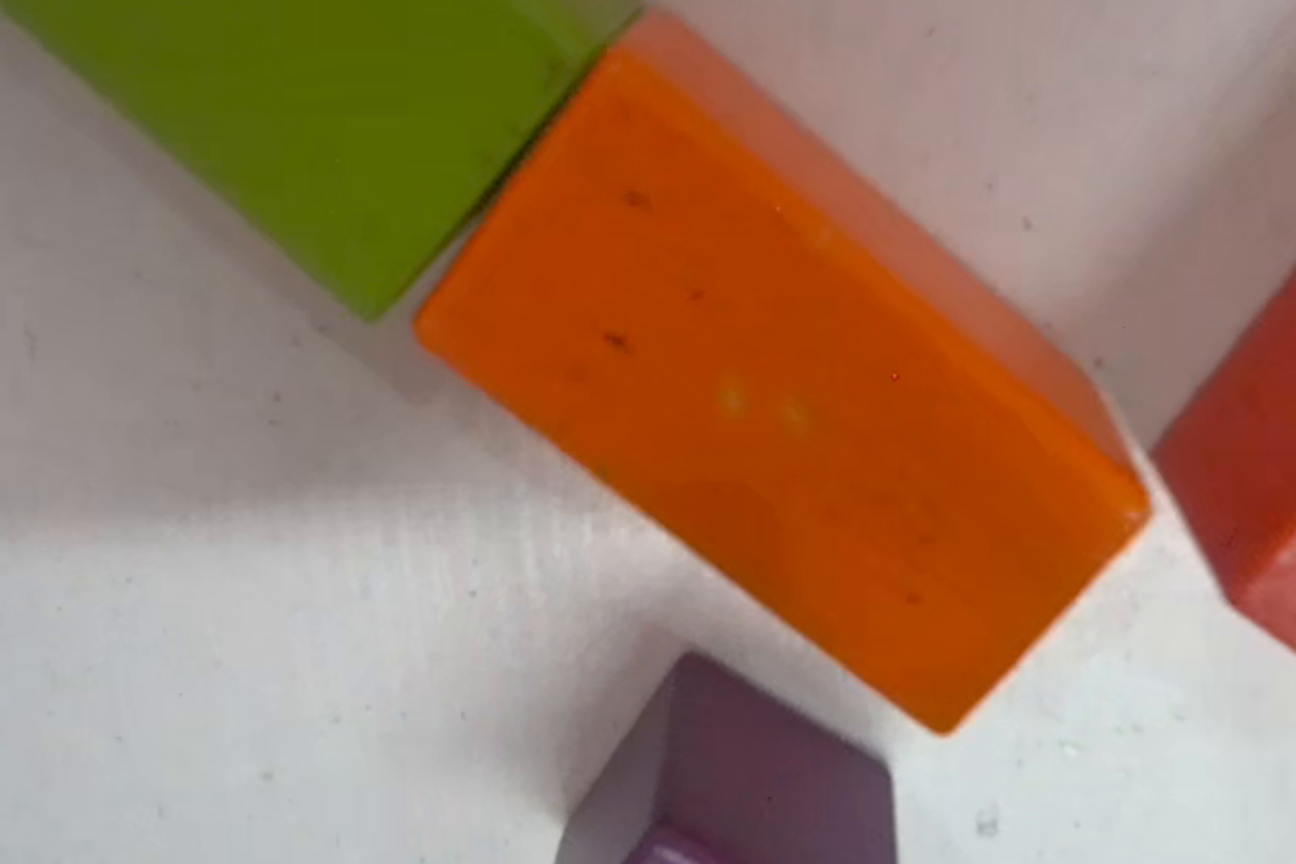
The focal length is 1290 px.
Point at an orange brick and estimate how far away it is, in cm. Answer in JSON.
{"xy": [690, 290], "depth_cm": 10.5}
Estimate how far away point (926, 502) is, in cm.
11.1
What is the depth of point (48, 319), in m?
0.135
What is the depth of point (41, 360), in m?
0.137
